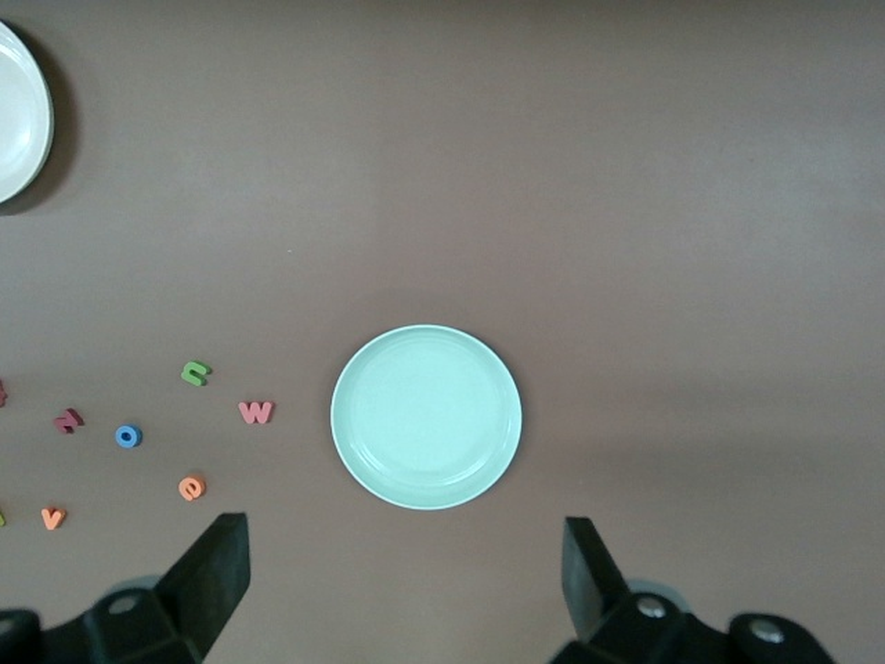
the blue plate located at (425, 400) less than 20 cm from the end effector fingertips
Yes or no?

no

